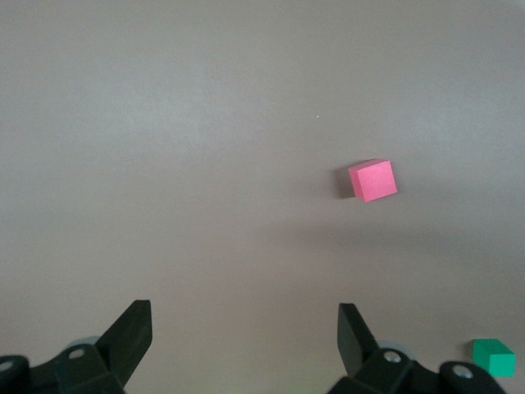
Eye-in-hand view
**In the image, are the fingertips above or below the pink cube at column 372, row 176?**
Below.

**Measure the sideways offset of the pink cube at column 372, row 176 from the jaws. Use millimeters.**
Right by 198mm.

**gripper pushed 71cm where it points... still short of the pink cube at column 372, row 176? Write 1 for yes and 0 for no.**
0

